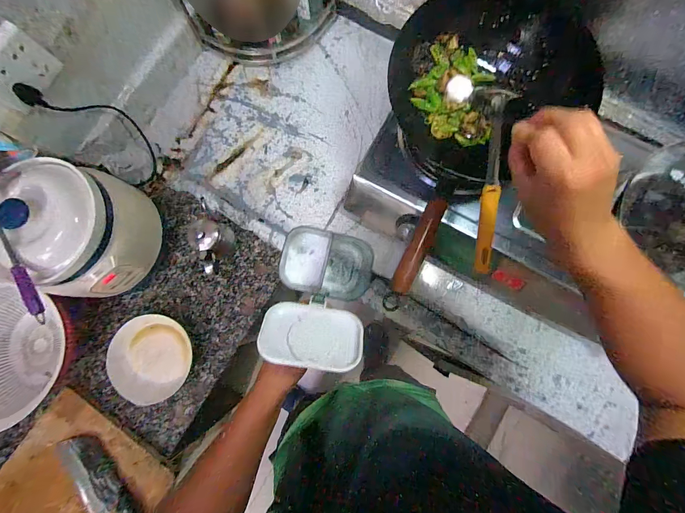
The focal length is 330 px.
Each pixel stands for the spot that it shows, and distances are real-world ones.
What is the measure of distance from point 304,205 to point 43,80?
50.4cm

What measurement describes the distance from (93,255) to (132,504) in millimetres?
480

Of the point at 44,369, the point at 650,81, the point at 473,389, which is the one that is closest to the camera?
the point at 650,81

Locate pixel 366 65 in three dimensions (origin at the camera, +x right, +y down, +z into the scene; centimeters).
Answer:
(5.7, -46.2, 79.8)

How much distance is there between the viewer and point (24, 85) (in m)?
0.55

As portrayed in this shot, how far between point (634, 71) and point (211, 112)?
0.88 m

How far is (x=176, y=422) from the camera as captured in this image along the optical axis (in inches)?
26.39

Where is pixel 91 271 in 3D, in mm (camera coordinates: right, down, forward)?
(-427, 26, 561)

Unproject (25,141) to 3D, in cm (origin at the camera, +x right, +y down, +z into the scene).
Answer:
(-58.0, -21.1, 60.4)

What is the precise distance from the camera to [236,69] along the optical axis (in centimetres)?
80.9

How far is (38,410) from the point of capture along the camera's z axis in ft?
2.19

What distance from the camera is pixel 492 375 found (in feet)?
2.25

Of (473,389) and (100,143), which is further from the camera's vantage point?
(473,389)

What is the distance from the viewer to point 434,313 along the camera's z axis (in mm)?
704

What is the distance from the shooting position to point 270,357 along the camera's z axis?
358 mm

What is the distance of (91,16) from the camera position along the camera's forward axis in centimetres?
60.4

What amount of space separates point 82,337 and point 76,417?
0.576 feet

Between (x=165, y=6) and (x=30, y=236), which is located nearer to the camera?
(x=30, y=236)

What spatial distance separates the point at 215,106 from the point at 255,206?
0.902 ft

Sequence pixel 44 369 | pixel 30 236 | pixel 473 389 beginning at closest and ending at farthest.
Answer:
pixel 30 236
pixel 44 369
pixel 473 389

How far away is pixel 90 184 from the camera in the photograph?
54.0 centimetres

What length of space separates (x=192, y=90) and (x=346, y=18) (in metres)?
0.42
